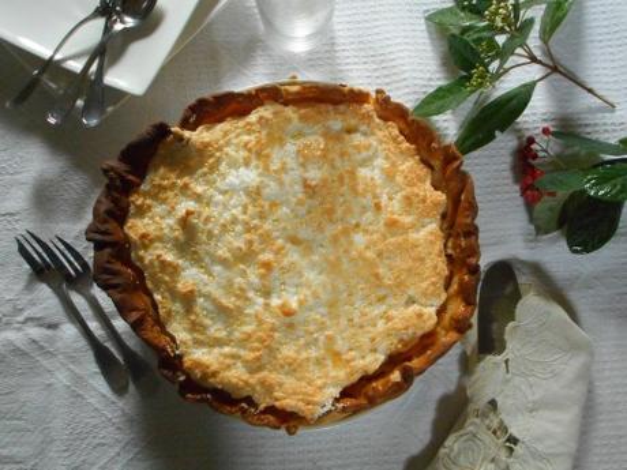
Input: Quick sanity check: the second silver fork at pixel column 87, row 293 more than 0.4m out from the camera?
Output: yes
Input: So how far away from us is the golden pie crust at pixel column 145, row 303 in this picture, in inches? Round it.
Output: Roughly 33in from the viewpoint.
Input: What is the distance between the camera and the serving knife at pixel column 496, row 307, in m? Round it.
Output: I'd estimate 0.91m.
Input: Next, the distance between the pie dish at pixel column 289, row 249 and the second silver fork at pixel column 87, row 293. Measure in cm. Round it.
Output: ~17cm
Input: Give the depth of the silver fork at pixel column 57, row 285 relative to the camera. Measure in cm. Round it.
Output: I'd say 90cm.
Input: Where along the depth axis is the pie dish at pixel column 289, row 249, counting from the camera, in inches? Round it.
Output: Depth: 33in.
